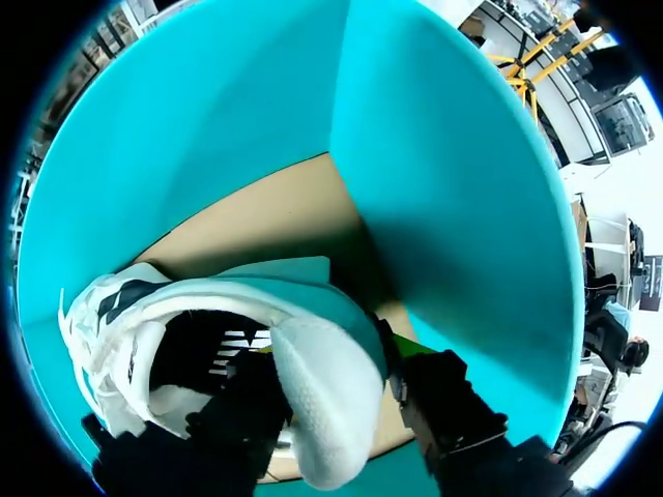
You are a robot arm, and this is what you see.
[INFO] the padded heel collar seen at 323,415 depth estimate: 0.051 m
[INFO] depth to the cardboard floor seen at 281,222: 0.149 m
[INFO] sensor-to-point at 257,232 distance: 0.146 m
